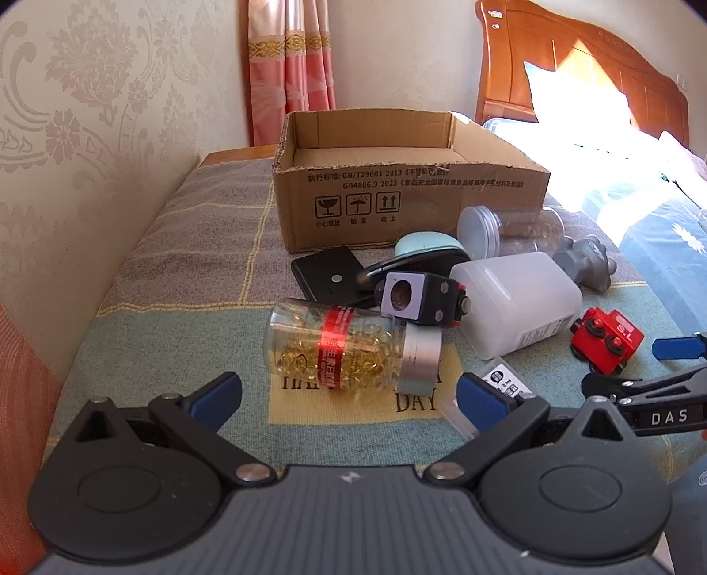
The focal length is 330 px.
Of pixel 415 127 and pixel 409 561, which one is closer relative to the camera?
pixel 409 561

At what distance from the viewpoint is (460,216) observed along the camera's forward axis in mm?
267

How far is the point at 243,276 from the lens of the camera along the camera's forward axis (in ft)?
0.861

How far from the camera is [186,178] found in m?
0.414

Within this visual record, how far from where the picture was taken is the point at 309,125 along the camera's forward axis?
0.417m

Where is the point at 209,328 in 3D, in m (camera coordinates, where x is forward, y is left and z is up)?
(0.222, 0.101, -0.023)

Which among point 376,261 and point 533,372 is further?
point 376,261

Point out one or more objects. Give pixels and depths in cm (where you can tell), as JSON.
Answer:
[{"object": "open brown cardboard box", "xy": [398, 186], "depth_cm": 24.6}, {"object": "red band", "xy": [334, 348]}, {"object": "checked cloth-covered table", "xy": [177, 310], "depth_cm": 23.2}]

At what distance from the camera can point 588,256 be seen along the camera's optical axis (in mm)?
231

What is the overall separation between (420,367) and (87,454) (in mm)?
143

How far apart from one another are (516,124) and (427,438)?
1.389 metres

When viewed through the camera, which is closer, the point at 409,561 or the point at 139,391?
the point at 409,561

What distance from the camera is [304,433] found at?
0.550 feet

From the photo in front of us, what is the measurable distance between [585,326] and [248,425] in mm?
227

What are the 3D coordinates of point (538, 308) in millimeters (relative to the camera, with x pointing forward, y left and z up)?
(182, -118, -8)

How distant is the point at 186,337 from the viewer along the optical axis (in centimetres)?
21.4

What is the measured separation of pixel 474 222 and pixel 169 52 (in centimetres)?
45.7

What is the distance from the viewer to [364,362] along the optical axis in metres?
0.161
